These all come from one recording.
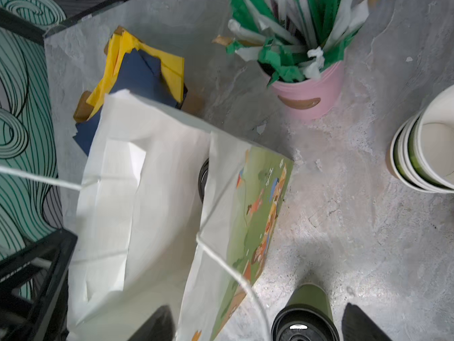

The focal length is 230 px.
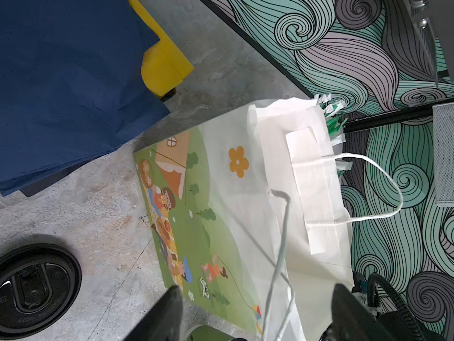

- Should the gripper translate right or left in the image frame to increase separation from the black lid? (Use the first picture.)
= left
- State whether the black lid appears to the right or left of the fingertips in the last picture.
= left
